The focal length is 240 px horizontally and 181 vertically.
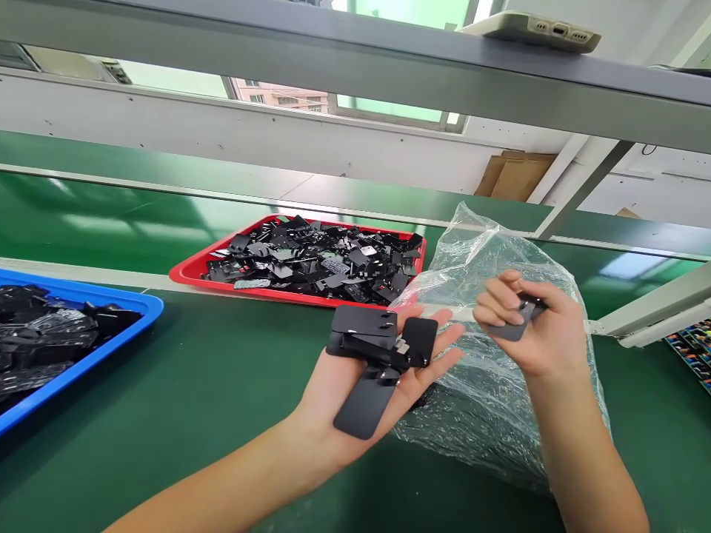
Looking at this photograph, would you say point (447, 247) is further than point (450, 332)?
Yes

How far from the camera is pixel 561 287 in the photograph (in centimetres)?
44.1

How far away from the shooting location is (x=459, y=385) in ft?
1.015

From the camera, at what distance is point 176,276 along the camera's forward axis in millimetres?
508

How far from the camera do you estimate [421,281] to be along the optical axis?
45.3cm

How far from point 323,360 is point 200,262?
0.458 meters

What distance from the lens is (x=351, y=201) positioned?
5.048 feet

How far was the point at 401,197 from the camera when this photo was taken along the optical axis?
1684 mm

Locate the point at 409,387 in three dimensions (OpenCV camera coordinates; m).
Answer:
(0.043, 0.127, 0.185)

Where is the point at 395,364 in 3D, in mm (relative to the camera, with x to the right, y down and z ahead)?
(32, 101, 185)

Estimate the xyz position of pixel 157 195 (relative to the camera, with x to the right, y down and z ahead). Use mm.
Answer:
(-2214, -1098, 3446)

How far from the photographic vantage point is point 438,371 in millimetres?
188

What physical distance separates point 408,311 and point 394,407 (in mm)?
260

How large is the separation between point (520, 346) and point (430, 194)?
1849 mm

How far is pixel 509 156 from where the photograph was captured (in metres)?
1.666

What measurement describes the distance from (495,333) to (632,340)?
43.7cm

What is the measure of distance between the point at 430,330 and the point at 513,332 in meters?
0.073

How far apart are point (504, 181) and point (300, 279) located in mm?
2047

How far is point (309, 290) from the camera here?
464 millimetres
